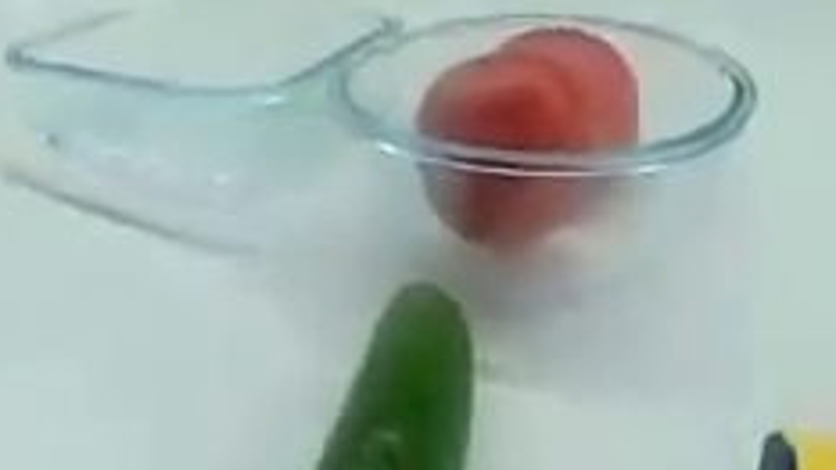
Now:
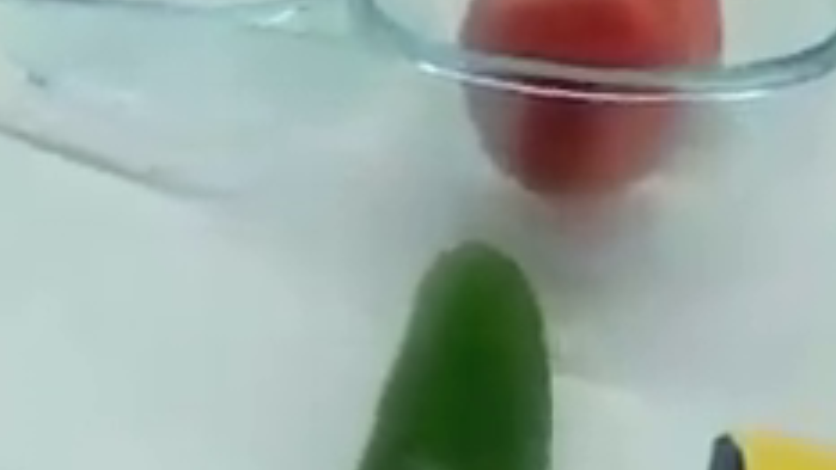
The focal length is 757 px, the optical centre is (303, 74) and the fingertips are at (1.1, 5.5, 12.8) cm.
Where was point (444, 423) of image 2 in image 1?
[393, 410]
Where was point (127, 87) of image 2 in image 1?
[123, 145]
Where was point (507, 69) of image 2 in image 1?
[450, 152]
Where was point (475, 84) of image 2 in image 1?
[424, 162]
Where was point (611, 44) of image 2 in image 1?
[531, 132]
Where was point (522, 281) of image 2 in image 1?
[458, 314]
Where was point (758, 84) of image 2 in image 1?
[653, 160]
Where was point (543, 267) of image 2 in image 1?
[481, 302]
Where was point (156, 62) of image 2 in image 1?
[156, 128]
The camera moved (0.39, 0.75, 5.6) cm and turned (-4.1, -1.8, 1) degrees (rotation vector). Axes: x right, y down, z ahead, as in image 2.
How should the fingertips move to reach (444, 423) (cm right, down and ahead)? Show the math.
Match in image 1: (393, 410)
Lens distortion: large, but it mostly cancels out here
Corrected for the turn = (393, 410) rotated by (4.1, 1.8, -1) degrees = (420, 347)
Parallax in y = 347 - 423 = -76 px
Pixels from centre = 347 - 74 = 273 px
Depth = (focal length * move down - pixels from centre * move ahead) / parallax = (757 * 0.75 - 273 * 5.6) / (-76) = (567.75 - 1528.8) / (-76) = -961.05 / (-76) = 12.6 cm
Right of the camera ~ 2.6 cm
Down from the camera ~ 6.3 cm
From the fingertips = (right, down, depth) - fingertips = (2.6, 6.3, 12.6) - (1.1, 5.5, 12.8) = (1.5, 0.8, -0.2) cm
Between the fingers? yes
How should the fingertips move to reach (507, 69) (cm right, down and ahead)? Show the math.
Match in image 1: (450, 152)
Lens distortion: too large to triangulate
Estimated depth ~ 17.0 cm
Right of the camera = (x - centre x) * depth / focal length = (507 - 303) * 17.0 / 757 = 4.6 cm
Down from the camera = (y - centre y) * depth / focal length = (69 - 74) * 17.0 / 757 = -0.1 cm
From the fingertips = (right, down, depth) - fingertips = (4.6, -0.1, 17.0) - (1.1, 5.5, 12.8) = (3.5, -5.6, 4.2) cm
Between the fingers? no
